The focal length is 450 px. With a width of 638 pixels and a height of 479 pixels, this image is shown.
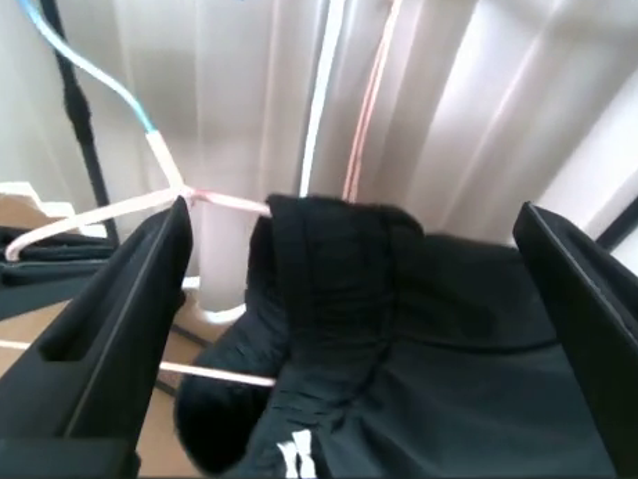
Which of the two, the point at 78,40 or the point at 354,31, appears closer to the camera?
the point at 354,31

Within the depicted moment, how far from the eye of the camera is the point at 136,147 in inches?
36.85

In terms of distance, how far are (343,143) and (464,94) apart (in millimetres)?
217

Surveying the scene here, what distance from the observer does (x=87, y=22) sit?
73.0 centimetres

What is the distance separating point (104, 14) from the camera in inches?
28.06

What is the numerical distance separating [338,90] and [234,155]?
26.9 cm

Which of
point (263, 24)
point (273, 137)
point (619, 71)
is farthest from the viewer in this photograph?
point (273, 137)

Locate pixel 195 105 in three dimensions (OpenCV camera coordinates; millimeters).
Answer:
(-222, -240, 801)

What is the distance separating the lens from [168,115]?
839 mm

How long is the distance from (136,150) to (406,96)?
0.59 metres

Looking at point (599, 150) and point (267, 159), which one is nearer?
point (599, 150)

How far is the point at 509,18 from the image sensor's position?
550 millimetres

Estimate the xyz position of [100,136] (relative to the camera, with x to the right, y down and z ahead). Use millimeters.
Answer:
(-463, -218, 940)

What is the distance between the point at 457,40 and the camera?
589mm

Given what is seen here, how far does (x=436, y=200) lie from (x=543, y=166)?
182 mm

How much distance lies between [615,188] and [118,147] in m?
0.92

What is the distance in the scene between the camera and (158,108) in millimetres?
834

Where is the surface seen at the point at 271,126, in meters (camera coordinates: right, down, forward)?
(-0.083, -0.199, 0.787)

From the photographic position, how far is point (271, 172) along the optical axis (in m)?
0.87

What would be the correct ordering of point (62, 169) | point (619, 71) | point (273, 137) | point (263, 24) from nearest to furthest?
point (619, 71)
point (263, 24)
point (273, 137)
point (62, 169)

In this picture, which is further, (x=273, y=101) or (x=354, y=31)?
(x=273, y=101)

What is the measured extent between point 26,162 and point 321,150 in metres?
0.73

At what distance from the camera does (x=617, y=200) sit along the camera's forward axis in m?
0.64
